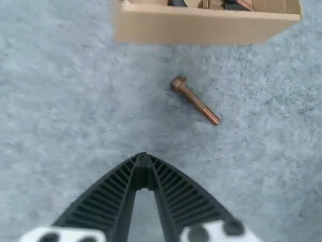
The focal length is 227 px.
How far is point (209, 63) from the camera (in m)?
0.280
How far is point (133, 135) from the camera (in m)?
0.249
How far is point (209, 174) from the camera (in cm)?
26.9
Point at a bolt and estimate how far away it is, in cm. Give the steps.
Pixel: (196, 101)
Edges: (174, 79), (219, 124)
Apparent span = sqrt((219 - 174)^2 + (124 - 79)^2) = 64 px
Real span ≈ 7.6 cm
Depth = focal length * real span / apparent span = 227 * 7.6 / 64 = 27.0 cm
